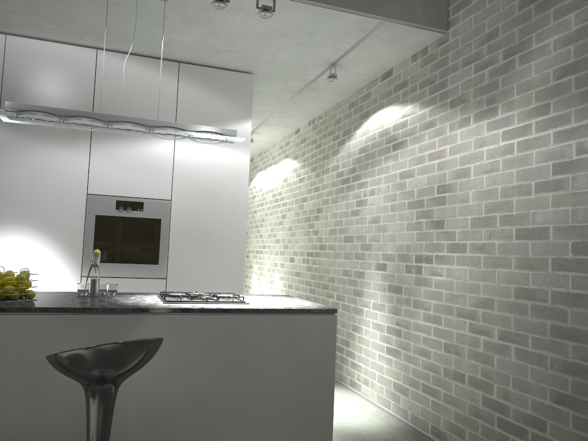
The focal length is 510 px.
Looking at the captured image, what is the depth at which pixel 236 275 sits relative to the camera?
15.5 ft

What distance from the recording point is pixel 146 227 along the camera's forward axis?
4.46m

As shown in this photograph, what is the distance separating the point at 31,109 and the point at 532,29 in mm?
3030

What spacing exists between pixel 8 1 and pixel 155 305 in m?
2.57

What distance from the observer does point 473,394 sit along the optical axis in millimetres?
3299

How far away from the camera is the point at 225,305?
2911mm

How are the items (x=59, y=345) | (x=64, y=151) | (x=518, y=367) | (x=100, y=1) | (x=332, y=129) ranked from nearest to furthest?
1. (x=59, y=345)
2. (x=518, y=367)
3. (x=100, y=1)
4. (x=64, y=151)
5. (x=332, y=129)

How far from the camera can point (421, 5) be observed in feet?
12.3

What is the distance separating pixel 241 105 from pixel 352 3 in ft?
5.25

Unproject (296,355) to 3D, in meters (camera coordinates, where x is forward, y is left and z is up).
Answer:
(2.88, -0.01, -0.76)

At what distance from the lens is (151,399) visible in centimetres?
261

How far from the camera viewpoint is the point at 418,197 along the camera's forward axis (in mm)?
4049

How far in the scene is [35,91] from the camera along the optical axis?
423cm

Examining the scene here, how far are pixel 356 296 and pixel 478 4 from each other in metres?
2.74

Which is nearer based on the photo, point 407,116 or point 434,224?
point 434,224

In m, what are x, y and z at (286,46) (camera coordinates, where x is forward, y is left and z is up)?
(4.23, 0.06, 1.44)

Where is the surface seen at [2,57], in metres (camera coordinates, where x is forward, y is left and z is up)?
(4.16, 2.39, 1.33)

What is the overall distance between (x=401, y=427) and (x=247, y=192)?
2411 mm

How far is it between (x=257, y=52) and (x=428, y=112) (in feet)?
5.05

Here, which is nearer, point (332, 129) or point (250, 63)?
point (250, 63)

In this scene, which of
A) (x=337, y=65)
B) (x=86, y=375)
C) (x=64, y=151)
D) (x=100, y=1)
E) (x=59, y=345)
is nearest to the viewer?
(x=86, y=375)

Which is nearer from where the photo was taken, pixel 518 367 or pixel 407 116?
pixel 518 367

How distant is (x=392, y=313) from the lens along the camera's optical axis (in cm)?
431
